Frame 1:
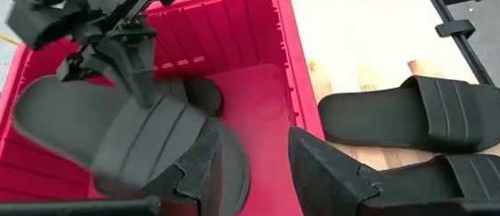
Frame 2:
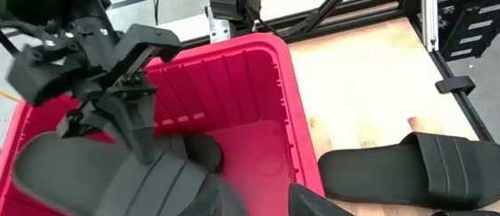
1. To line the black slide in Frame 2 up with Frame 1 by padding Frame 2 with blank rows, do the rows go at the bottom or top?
Bottom.
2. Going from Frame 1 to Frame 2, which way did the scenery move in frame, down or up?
Down.
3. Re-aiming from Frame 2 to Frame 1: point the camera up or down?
Down.
